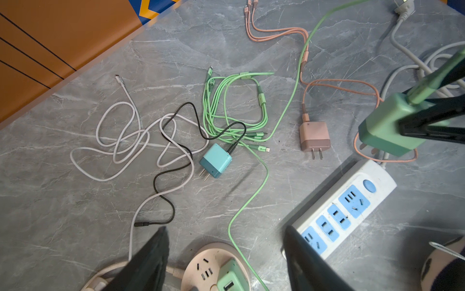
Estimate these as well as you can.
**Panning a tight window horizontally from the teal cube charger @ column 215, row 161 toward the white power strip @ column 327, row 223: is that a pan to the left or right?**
right

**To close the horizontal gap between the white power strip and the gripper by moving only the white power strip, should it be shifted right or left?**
left

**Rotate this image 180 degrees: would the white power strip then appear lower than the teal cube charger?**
no

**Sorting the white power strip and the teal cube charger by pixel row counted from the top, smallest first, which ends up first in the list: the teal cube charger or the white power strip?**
the teal cube charger

